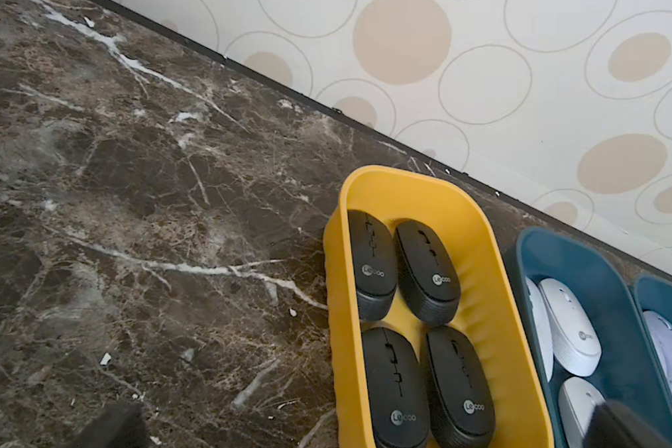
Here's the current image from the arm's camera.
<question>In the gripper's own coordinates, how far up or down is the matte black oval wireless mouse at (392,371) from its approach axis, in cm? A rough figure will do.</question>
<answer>Move 19 cm down.</answer>
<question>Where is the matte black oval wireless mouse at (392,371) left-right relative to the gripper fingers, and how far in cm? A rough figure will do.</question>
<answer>Around 2 cm to the right.</answer>
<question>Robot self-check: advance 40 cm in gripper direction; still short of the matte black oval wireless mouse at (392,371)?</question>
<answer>No</answer>
